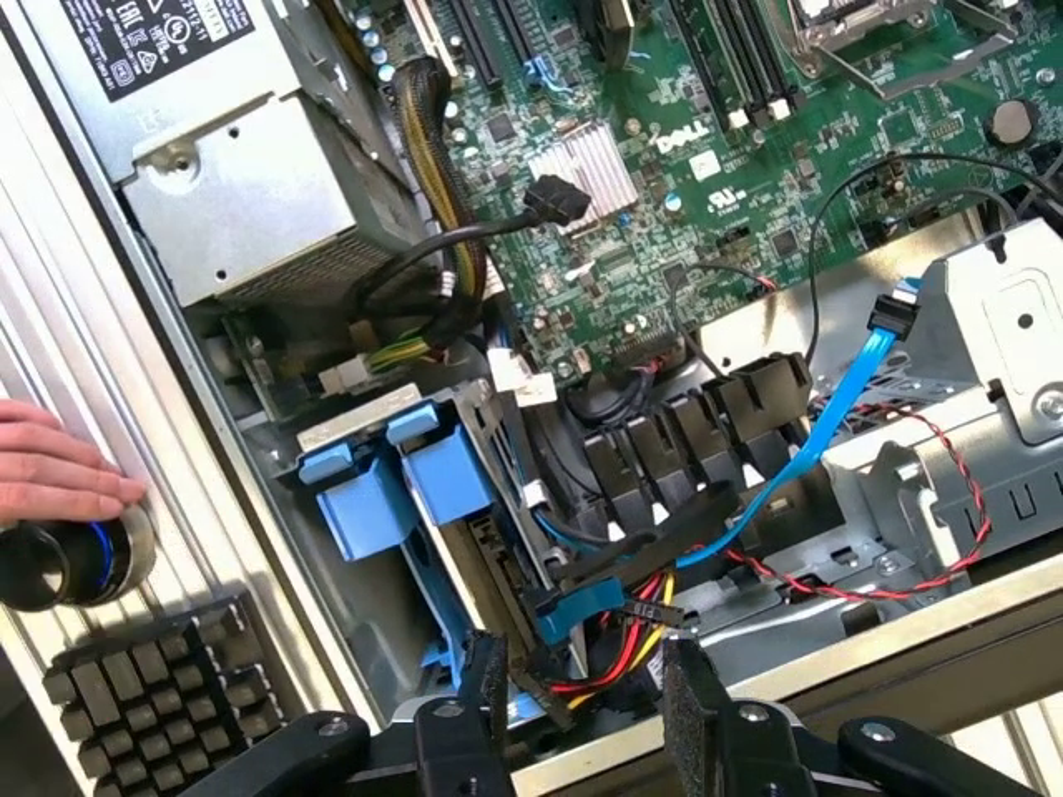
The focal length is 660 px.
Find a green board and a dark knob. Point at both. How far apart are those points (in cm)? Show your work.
Green board: at (690, 143), depth ≈ 33.2 cm
Dark knob: at (67, 555), depth ≈ 34.5 cm
Difference in the image plane ≈ 39.2 cm
Depth difference = 34.5 − 33.2 = 1.3 cm
Straight-line distance = √(difference in the image plane² + depth difference²) = √(39.2² + 1.3²) = 39.2 cm
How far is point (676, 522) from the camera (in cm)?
20.0
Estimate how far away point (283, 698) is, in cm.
37.9
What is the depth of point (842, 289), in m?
0.349
